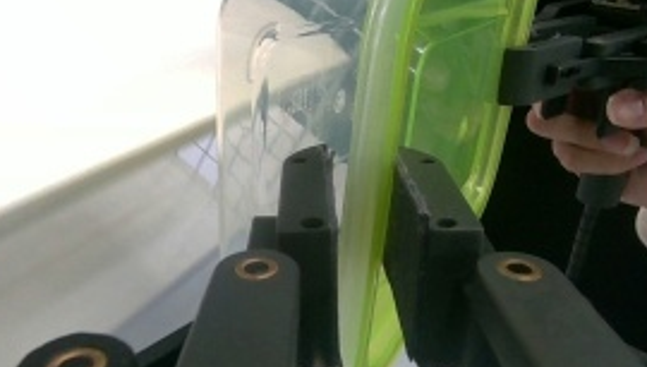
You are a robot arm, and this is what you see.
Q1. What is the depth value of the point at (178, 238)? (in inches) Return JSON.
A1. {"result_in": 16.9}

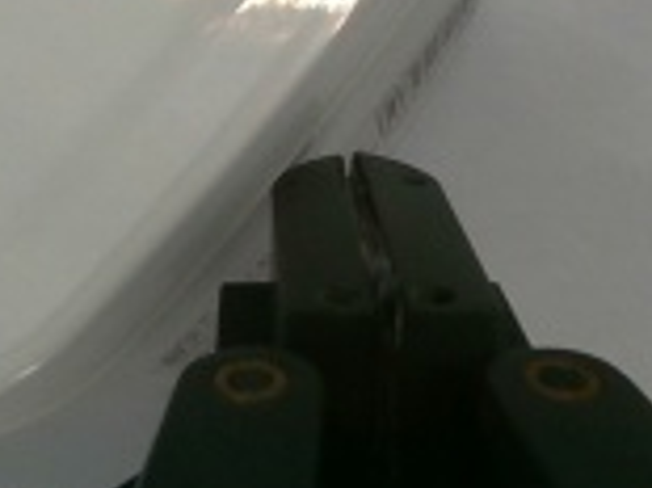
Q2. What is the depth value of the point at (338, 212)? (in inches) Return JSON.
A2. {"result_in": 3.9}

